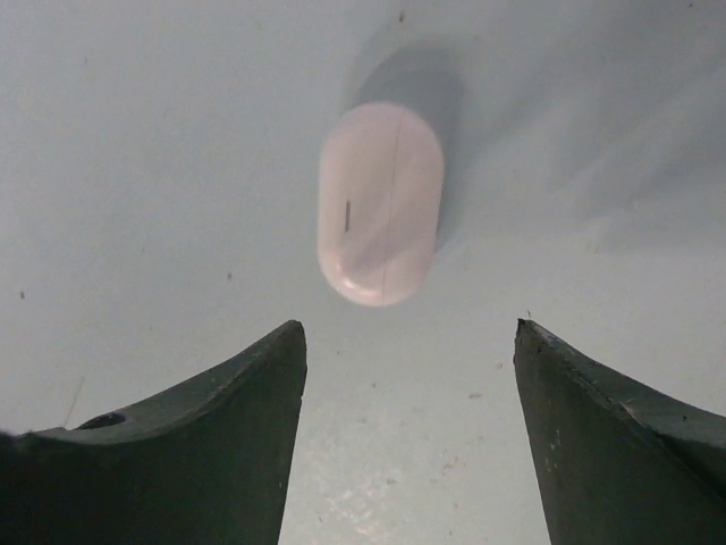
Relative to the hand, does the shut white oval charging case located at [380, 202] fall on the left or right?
Left
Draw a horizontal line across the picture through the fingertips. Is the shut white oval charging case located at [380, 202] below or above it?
Above
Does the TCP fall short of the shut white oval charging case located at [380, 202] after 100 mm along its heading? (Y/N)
N
